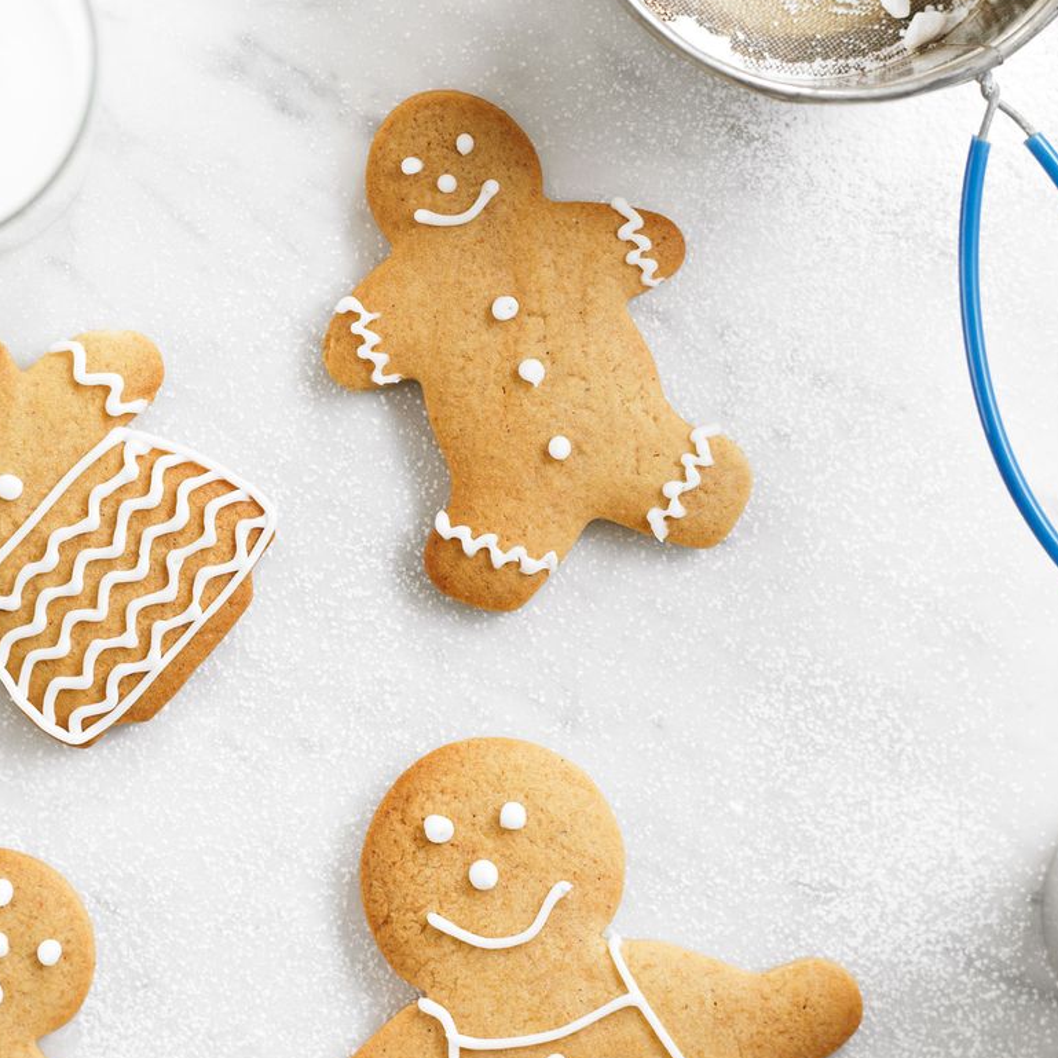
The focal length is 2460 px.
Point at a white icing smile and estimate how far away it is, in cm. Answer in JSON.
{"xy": [508, 937], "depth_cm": 51.3}
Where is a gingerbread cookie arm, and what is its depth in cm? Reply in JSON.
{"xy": [747, 1014], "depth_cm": 51.2}
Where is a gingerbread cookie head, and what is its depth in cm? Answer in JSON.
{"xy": [490, 872], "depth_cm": 51.0}
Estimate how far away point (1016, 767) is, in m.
0.526
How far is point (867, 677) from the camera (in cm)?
52.7
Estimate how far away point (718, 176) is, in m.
0.528
